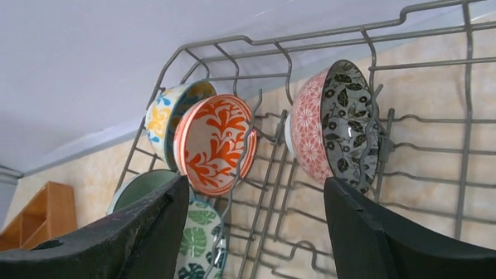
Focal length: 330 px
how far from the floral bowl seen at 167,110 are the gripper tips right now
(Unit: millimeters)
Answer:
242 mm
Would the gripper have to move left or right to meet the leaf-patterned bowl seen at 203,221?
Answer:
left
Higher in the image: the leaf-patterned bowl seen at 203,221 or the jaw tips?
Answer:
the jaw tips
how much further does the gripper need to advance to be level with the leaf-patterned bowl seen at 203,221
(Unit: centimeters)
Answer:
8.4 cm
